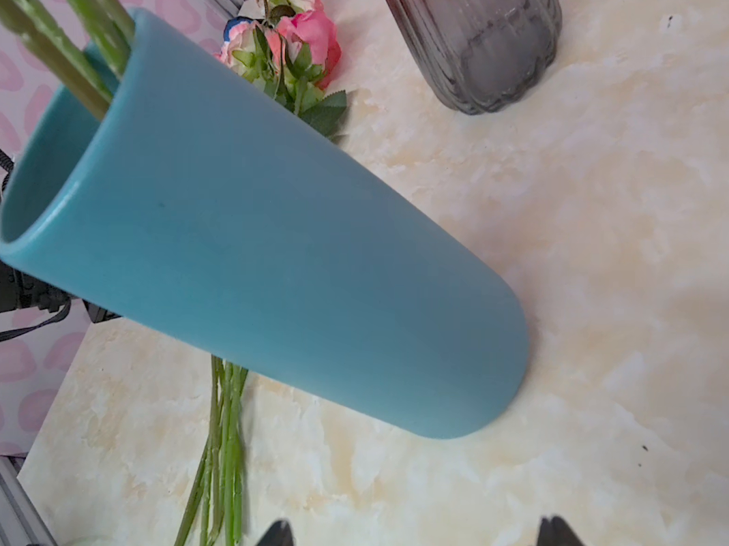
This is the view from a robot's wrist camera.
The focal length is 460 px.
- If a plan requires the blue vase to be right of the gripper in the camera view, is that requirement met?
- No
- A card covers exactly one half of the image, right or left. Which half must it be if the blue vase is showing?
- Right
